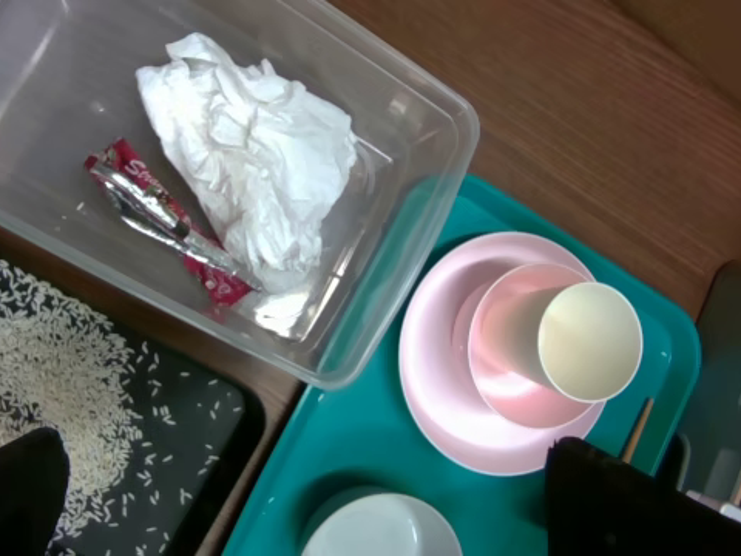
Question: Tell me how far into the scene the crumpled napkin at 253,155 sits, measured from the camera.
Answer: approximately 13 inches

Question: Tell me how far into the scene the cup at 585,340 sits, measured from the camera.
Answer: approximately 13 inches

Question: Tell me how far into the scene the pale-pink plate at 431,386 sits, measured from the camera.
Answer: approximately 15 inches

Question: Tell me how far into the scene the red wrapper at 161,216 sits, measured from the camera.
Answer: approximately 12 inches

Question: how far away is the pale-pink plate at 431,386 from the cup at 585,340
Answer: approximately 4 inches

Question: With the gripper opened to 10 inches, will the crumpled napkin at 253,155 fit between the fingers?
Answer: yes

